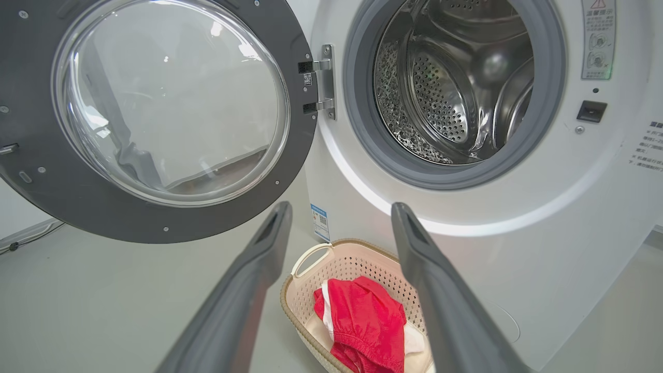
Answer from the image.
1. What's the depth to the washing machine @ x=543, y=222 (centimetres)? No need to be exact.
The camera is 32cm from the washing machine @ x=543, y=222.
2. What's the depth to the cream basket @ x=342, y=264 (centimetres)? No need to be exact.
The camera is 57cm from the cream basket @ x=342, y=264.
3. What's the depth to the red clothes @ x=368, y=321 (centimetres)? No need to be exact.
The camera is 44cm from the red clothes @ x=368, y=321.
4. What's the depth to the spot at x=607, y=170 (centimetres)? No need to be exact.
The camera is 26cm from the spot at x=607, y=170.
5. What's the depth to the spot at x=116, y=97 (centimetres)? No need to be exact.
The camera is 30cm from the spot at x=116, y=97.
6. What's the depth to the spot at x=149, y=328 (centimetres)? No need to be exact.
The camera is 58cm from the spot at x=149, y=328.
